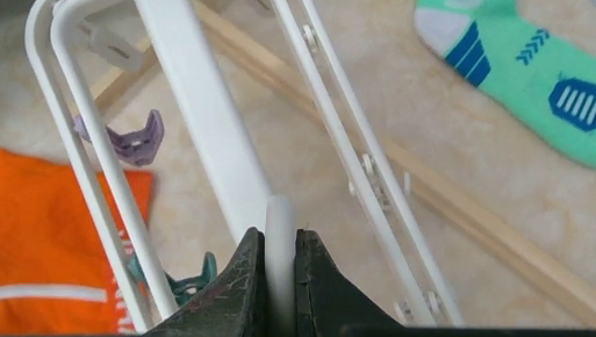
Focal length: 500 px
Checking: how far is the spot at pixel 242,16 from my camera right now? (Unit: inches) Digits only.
18.8
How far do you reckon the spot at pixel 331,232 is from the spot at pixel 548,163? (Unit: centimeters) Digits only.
19.6
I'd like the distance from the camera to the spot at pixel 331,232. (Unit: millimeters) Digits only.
414
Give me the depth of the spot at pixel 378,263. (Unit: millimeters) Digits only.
405
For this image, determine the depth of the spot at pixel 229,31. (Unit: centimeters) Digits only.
42.3
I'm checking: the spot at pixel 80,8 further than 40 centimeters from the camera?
Nope
